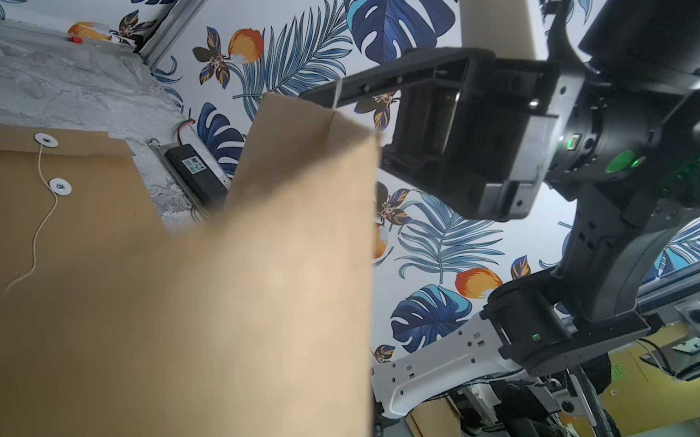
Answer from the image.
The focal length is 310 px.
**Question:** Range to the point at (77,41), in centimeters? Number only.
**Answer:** 52.4

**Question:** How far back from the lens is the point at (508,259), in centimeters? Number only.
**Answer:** 71.8

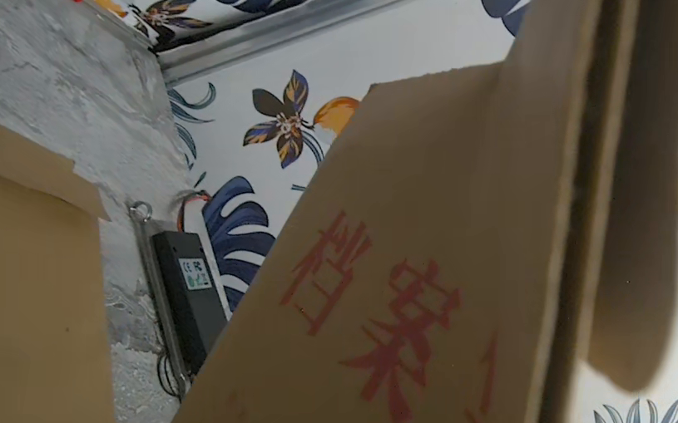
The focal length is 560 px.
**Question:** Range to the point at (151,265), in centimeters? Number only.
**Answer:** 60.6

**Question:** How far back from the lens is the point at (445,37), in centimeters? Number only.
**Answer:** 79.2

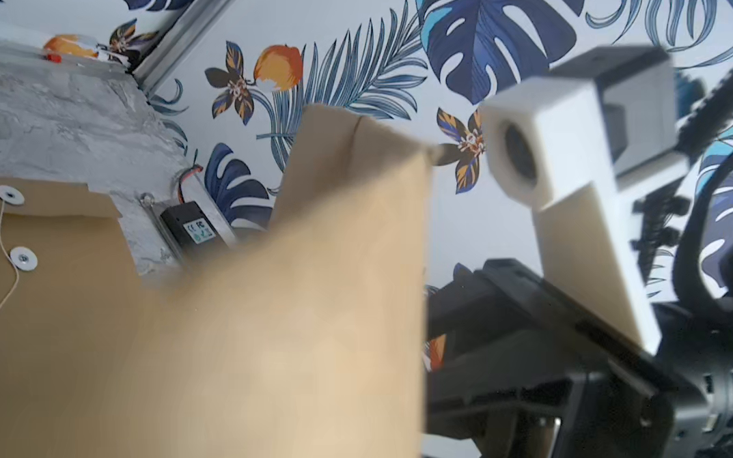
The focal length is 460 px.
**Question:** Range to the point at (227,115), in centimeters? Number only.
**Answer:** 80.4

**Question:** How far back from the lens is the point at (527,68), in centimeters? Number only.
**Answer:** 66.4

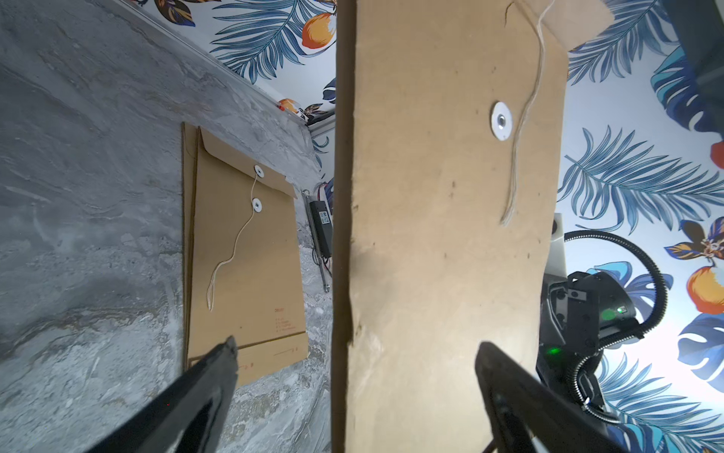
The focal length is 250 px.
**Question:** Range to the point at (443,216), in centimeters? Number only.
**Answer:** 15.3

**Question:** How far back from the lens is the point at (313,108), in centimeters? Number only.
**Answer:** 79.4

